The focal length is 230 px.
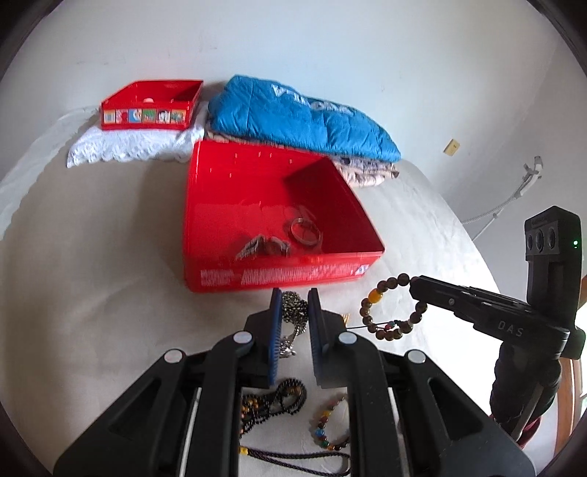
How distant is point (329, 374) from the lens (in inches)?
2.76

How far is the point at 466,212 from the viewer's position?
1371 millimetres

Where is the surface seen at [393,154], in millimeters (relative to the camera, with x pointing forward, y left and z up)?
(520, -259, 228)

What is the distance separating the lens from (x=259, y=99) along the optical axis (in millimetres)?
414

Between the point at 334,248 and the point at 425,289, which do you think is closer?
the point at 425,289

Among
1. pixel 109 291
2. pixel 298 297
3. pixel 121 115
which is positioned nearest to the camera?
pixel 298 297

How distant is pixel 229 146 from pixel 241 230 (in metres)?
0.148

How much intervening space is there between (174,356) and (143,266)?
21.3cm

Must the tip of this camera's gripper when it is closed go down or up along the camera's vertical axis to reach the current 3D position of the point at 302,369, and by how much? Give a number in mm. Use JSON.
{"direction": "down", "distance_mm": 106}

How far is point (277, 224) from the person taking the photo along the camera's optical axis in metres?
0.349

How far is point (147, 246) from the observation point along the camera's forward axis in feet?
0.803

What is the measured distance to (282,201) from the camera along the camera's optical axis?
0.389 m

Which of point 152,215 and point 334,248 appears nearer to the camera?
point 152,215

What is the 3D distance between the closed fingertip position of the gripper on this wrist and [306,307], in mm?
10

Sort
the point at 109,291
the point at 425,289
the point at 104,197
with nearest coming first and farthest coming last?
the point at 425,289
the point at 109,291
the point at 104,197

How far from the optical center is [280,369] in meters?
0.213

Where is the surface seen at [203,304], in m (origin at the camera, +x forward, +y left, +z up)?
(0.230, 0.101, -0.070)

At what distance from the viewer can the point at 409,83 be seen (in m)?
0.615

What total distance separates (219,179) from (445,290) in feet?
1.205

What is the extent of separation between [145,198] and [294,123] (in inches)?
12.73

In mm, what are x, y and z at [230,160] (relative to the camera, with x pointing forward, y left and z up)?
(365, 112, 140)

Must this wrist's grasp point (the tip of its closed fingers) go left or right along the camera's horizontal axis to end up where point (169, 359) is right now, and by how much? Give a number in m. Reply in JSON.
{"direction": "left", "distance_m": 0.045}

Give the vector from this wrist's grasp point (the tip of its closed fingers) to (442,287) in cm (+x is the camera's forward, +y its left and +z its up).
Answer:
(1.9, -11.8, -0.2)

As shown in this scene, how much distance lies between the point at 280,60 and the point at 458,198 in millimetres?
1369

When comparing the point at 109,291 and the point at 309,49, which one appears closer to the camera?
the point at 109,291

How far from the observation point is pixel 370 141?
0.489 metres

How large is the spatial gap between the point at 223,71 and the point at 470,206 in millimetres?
1775
